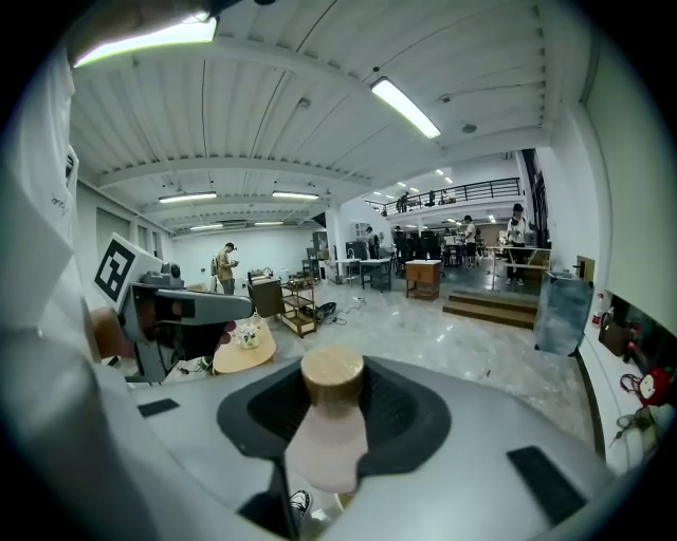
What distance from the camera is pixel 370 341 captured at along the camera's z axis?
1827 mm

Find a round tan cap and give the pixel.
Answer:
[333, 370]

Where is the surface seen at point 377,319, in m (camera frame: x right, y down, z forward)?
(0.588, 0.667, 2.371)

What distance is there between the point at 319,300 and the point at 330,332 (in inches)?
57.52

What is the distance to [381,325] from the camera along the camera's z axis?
2.168m

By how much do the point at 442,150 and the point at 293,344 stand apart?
3973 mm

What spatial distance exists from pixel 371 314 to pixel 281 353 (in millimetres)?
1526

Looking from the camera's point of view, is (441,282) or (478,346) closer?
(478,346)

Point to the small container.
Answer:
(329, 427)

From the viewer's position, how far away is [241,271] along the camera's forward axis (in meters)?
5.062

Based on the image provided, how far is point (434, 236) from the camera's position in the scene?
10.383 feet

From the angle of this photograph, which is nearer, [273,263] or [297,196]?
[297,196]

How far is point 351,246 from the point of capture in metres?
4.794

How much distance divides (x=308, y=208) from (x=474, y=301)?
5.204 metres

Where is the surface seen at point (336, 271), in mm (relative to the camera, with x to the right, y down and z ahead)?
(-57, -163, 5062)

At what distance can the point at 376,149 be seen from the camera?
231.5 cm

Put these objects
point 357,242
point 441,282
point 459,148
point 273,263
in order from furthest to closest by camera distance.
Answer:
point 273,263
point 357,242
point 441,282
point 459,148

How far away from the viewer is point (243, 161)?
201.4cm

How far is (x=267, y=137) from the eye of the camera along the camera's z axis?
1.699 m
